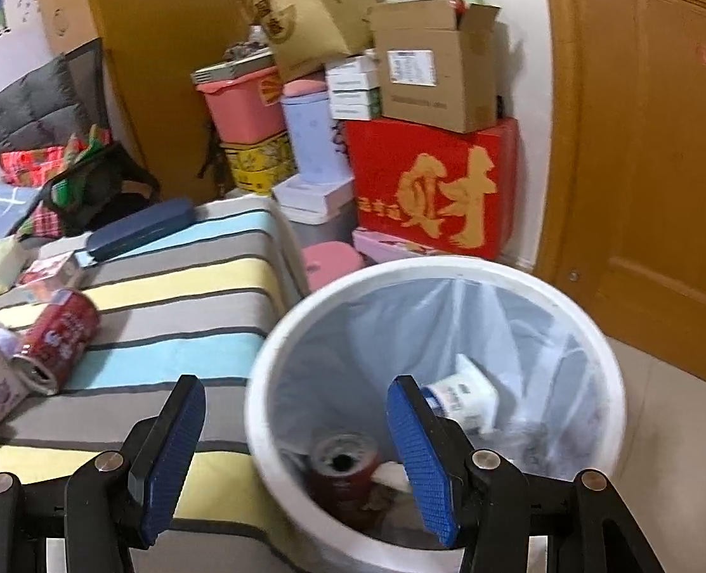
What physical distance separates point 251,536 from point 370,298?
7.70 inches

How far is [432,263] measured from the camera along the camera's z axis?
0.307 m

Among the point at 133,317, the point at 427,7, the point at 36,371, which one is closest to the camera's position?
the point at 36,371

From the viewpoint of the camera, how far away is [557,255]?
2.752 feet

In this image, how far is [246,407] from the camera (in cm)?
22.0

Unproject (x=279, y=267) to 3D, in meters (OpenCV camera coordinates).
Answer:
(-0.072, -0.019, 0.380)

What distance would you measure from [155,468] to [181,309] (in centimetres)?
25.8

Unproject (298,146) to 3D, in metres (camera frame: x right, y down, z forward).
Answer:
(-0.136, -0.369, 0.977)

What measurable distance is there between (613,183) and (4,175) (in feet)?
4.888

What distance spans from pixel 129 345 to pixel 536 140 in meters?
0.849

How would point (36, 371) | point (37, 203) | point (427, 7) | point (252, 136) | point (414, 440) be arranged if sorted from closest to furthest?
point (414, 440), point (36, 371), point (427, 7), point (37, 203), point (252, 136)

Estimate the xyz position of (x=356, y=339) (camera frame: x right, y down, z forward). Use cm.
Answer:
(0.3, 4.2, 31.1)

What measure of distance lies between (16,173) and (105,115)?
1.051 ft

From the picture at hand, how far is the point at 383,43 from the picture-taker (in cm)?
69.5

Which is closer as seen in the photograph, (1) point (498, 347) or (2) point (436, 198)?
(1) point (498, 347)

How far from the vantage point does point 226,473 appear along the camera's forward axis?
0.184m

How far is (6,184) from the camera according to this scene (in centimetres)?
72.2

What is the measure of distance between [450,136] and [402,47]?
203 millimetres

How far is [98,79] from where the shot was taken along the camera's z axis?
2.274 ft

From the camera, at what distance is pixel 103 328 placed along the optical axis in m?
0.291

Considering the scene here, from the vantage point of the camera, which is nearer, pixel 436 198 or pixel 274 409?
pixel 274 409

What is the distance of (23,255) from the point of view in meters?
0.415

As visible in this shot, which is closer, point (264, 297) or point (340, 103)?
point (264, 297)
